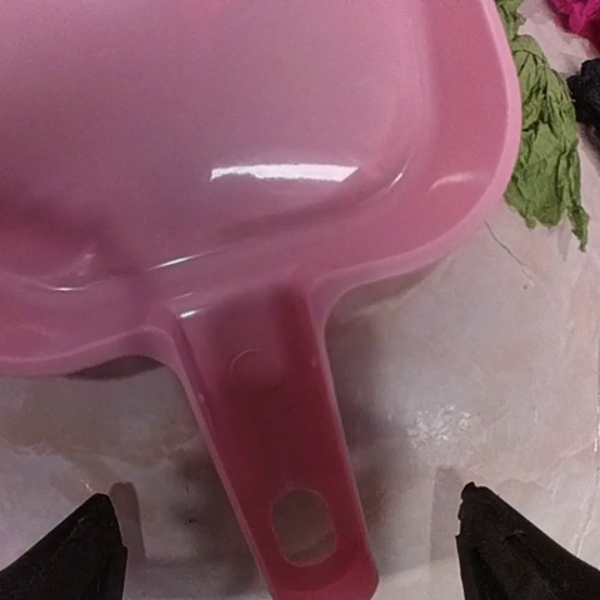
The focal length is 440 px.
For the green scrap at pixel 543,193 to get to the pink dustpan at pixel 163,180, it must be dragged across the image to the left.
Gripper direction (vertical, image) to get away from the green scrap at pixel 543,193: down.
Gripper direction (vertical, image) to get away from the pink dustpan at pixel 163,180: down.
